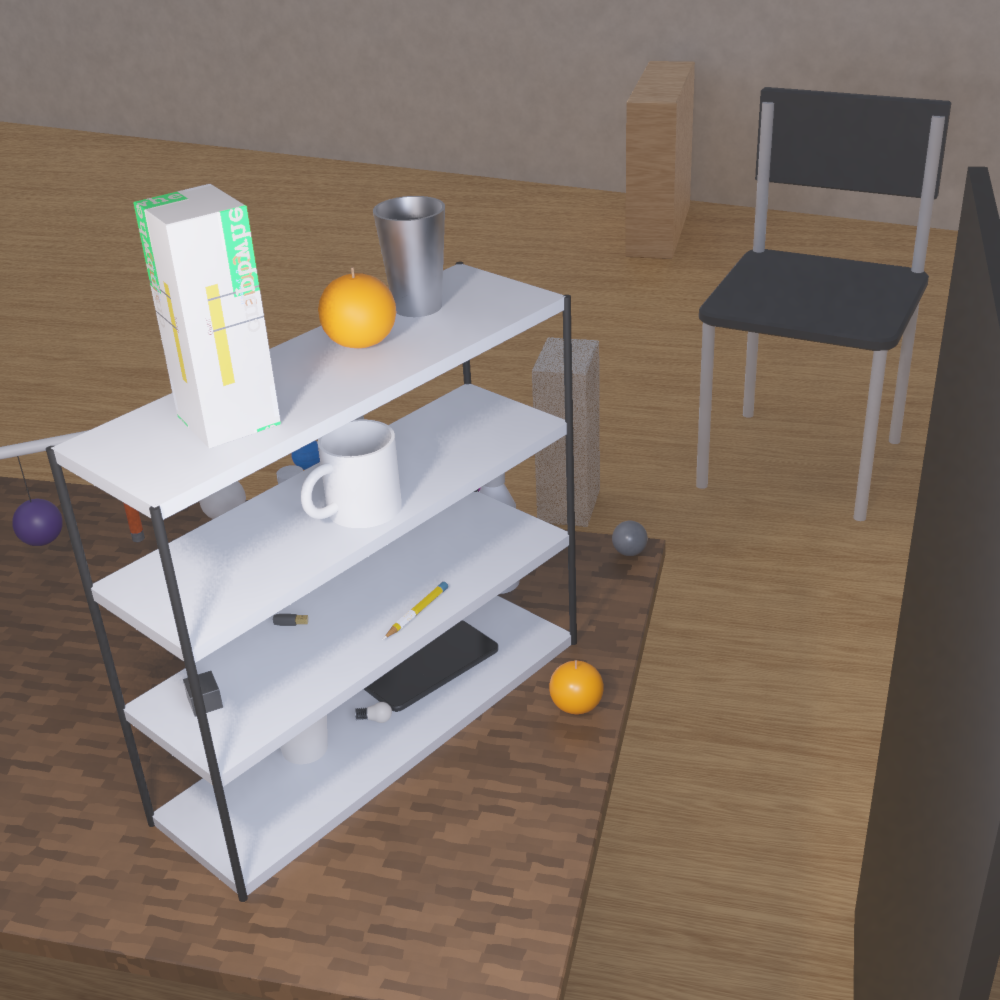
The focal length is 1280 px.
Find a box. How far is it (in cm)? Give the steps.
Position in the image: (209, 312)
Edges: (186, 189), (238, 438)
Size in pixels = sqrt((238 - 186)^2 + (438 - 189)^2) = 254 px
Real size: about 20.5 cm
Distance = focal length * real size / size in pixels = 1280 * 20.5 / 254 = 103.3 cm
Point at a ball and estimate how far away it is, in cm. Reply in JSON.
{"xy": [306, 455], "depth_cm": 158.5}
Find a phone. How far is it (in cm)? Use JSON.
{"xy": [433, 666], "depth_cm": 148.3}
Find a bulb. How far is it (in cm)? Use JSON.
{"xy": [375, 712], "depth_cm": 140.6}
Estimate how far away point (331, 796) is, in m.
1.33
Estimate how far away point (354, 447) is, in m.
1.25
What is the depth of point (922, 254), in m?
2.96
